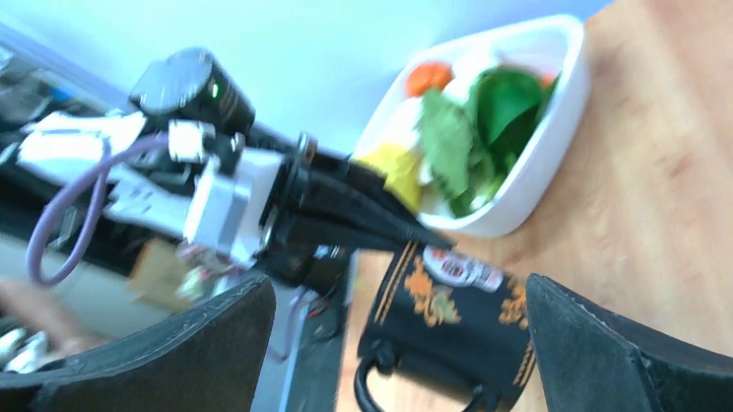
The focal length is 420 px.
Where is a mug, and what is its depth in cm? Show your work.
Position in the image: (446, 334)
Endpoints: (366, 323), (524, 385)
Size in the image = √((524 − 366)² + (385 − 323)²) = 170 px
Physical size ≈ 10.9 cm
Depth = focal length × physical size / size in the image = 420 × 10.9 / 170 = 26.9 cm
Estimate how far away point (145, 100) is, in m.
0.273
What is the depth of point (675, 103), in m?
0.411
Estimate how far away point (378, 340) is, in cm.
28.0
